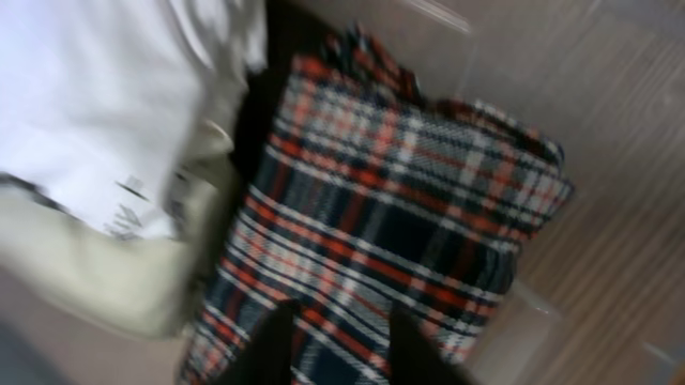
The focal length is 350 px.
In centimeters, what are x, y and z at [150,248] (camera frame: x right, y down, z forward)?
(-10.1, 2.9, 17.9)

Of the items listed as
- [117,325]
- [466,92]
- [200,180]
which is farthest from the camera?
[466,92]

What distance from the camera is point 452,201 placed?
0.515ft

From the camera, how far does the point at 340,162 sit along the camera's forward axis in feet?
0.545

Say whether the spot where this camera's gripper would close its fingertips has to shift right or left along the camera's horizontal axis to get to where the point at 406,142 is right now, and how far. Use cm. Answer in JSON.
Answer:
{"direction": "right", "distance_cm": 2.9}

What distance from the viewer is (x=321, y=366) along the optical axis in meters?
0.171

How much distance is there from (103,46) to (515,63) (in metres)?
0.237

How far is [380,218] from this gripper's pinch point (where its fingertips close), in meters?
0.073

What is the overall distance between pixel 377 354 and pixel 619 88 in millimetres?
221

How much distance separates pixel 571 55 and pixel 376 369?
0.739ft

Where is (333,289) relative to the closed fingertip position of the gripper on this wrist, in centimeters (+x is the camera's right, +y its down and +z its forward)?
(-0.4, 1.3, 7.2)

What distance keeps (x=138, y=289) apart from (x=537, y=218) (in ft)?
0.676

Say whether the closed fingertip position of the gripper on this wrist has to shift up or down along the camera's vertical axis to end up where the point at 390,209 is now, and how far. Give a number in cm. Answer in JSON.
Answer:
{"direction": "up", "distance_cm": 2.6}

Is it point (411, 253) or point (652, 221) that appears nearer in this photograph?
point (411, 253)

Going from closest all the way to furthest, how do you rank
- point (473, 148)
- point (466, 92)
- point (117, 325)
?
point (473, 148), point (117, 325), point (466, 92)

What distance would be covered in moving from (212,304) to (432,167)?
0.139m

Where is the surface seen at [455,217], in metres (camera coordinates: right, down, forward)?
(0.050, 0.011, 0.157)

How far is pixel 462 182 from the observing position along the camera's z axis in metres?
0.156

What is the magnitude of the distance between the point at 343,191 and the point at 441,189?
0.045 meters

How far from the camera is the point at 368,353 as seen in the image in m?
0.165

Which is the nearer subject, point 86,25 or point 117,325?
point 86,25

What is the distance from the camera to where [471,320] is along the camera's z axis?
159 millimetres

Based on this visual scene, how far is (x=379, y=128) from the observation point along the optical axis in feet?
0.533

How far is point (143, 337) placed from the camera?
20.7 centimetres

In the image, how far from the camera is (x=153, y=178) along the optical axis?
158mm

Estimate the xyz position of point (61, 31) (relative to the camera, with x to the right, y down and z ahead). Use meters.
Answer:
(-0.136, -0.078, 0.166)

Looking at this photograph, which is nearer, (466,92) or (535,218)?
(535,218)
